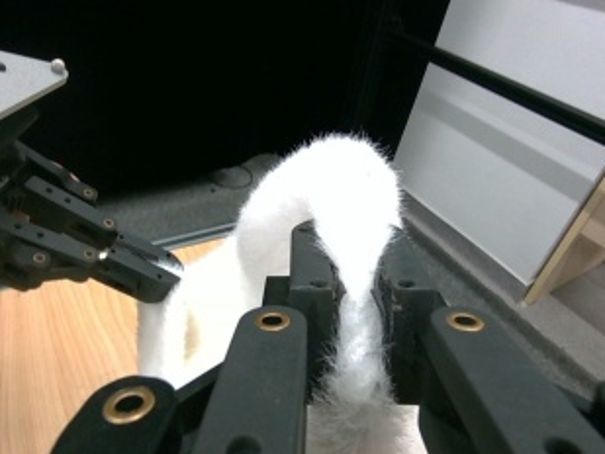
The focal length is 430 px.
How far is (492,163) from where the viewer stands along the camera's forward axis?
1425 mm

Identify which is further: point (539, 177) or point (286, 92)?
point (286, 92)

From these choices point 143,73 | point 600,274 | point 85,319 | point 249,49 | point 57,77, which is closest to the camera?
point 57,77

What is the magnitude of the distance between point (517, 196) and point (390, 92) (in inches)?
21.16

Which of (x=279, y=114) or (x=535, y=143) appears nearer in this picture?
(x=535, y=143)

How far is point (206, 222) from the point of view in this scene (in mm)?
1613

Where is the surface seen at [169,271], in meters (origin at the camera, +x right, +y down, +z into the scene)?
(-0.076, 0.025, 0.245)

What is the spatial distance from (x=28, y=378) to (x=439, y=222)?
4.983ft

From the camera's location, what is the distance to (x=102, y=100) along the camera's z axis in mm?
1333

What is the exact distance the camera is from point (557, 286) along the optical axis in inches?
59.53

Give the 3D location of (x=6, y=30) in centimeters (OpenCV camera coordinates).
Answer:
(-75.3, -50.2, 108.7)

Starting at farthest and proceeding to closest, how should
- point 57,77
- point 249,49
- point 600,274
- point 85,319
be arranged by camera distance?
point 600,274
point 249,49
point 85,319
point 57,77

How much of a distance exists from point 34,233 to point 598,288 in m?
1.860

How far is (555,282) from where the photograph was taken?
1474 millimetres

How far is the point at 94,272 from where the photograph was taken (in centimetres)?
21.5

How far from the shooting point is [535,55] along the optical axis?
1.220m

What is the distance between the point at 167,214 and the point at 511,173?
1227mm

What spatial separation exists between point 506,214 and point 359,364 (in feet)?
4.951

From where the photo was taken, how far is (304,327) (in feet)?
0.225

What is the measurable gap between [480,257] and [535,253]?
7.98 inches

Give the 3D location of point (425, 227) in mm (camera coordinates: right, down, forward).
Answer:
(502, 4, 1722)

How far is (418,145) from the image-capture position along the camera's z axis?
66.15 inches

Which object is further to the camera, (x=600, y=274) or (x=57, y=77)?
(x=600, y=274)
